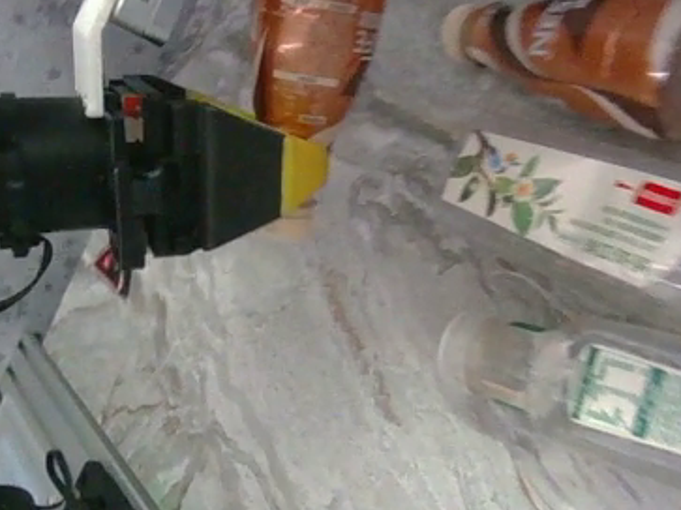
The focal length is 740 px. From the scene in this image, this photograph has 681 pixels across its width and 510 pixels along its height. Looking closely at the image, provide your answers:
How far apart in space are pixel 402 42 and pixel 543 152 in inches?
7.72

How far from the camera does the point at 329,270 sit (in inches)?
18.96

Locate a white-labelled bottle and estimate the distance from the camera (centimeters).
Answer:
(597, 209), 30.3 centimeters

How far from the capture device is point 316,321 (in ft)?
1.565

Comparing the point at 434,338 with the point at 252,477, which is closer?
the point at 434,338

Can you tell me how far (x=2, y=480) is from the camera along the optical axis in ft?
2.296

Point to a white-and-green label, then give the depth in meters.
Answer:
(653, 396), 0.268 meters

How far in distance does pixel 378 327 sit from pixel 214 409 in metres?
0.154

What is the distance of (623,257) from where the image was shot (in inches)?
11.40

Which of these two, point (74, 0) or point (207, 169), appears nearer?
point (207, 169)

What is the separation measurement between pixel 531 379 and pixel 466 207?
0.085 metres

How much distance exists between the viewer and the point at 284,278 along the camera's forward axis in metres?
0.509

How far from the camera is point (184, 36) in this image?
0.688 metres

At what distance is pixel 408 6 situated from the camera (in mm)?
499

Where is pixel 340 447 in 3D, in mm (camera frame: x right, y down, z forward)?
(0, 116, 436)

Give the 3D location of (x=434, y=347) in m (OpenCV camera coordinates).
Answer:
(0.052, 0.052, 0.411)

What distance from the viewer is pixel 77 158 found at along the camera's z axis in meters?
0.283

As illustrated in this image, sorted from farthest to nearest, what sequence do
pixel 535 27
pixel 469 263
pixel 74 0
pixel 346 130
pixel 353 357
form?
1. pixel 74 0
2. pixel 346 130
3. pixel 353 357
4. pixel 469 263
5. pixel 535 27

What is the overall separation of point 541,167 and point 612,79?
1.84 inches
